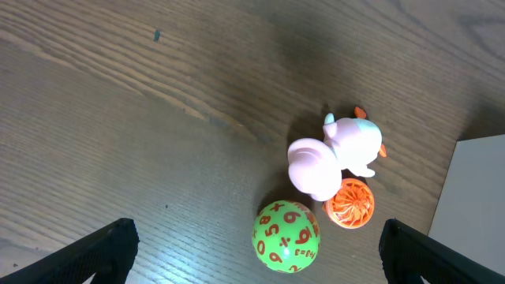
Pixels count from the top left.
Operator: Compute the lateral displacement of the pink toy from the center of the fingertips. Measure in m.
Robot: right by 0.10
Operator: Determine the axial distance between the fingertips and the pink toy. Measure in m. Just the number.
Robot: 0.16
